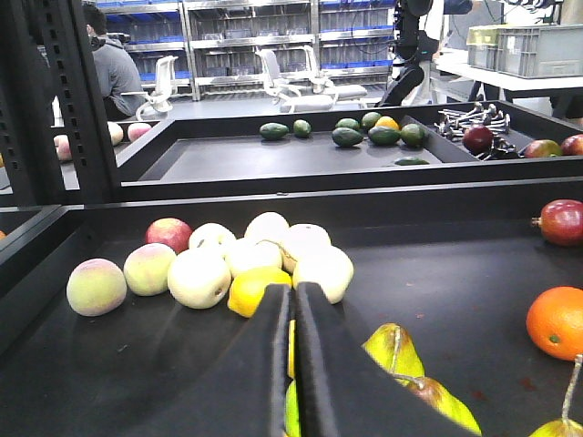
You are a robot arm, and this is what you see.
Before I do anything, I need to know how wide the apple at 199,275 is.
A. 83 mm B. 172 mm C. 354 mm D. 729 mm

A. 83 mm

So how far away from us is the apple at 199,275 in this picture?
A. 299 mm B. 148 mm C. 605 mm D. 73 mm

C. 605 mm

